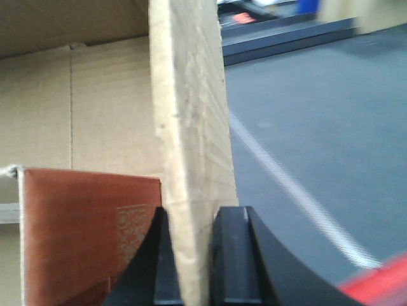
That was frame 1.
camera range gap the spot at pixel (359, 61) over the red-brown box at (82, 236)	0.960 meters
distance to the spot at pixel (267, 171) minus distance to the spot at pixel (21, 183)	0.609 meters
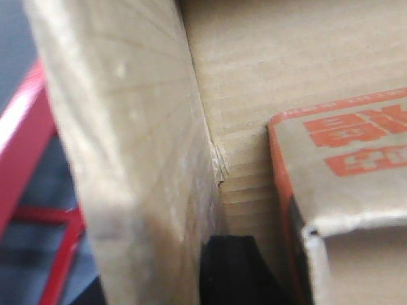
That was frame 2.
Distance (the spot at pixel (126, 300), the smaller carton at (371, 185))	0.069 meters
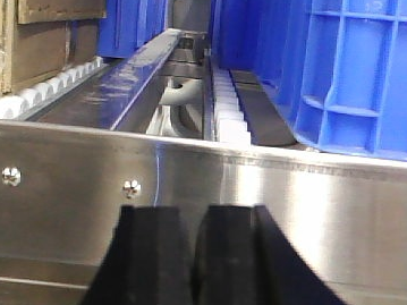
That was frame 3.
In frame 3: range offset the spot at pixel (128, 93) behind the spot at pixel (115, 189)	0.155 meters
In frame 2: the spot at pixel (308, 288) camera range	0.097 meters
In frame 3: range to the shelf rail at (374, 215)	0.272 meters
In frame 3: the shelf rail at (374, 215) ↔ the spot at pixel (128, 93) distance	0.221 meters
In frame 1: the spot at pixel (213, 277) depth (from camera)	0.081 meters
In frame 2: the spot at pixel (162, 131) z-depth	0.082 meters
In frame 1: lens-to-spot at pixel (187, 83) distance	0.098 meters
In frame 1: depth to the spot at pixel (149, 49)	0.325 meters
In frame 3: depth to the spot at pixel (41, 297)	0.286 meters
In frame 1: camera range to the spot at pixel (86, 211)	0.139 meters
